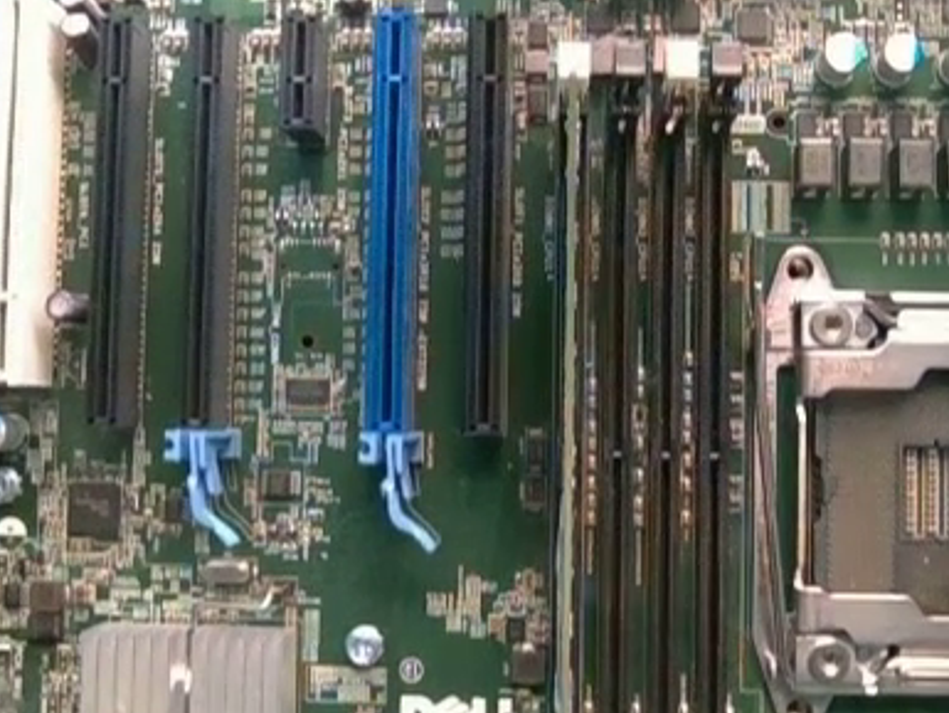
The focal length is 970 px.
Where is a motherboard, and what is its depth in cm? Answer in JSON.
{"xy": [578, 282], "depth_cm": 21.1}
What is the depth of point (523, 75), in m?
0.217
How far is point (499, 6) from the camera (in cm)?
21.8
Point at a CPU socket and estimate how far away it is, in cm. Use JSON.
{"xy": [923, 435], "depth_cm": 20.6}
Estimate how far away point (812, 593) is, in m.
0.203
